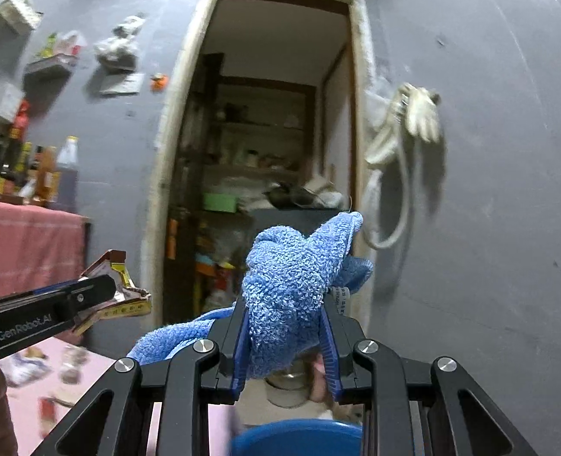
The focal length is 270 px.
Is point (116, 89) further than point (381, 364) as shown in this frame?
Yes

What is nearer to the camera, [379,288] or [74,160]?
[74,160]

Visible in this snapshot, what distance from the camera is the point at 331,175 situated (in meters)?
1.808

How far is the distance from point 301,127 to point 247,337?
7.523 feet

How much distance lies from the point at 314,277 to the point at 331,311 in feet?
0.054

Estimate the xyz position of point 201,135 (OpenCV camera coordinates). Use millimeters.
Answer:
(-525, -612, 1633)

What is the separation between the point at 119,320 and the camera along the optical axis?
0.742 metres

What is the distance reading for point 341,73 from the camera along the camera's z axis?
163.9 centimetres

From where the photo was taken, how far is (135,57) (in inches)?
28.77

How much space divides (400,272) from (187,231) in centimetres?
123.8

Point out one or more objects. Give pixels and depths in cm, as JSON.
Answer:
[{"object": "wrapper", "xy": [119, 284], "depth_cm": 16.6}, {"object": "blue towel", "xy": [293, 280], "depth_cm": 10.7}]

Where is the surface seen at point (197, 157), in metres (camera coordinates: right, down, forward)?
(-0.536, -0.454, 1.626)

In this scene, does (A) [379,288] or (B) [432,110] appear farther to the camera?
(A) [379,288]

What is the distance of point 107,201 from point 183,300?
3.180 feet

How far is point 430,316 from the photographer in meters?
0.660

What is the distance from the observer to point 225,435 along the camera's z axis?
24.6cm

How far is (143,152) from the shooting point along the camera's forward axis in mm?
778

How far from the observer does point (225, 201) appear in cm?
196.6
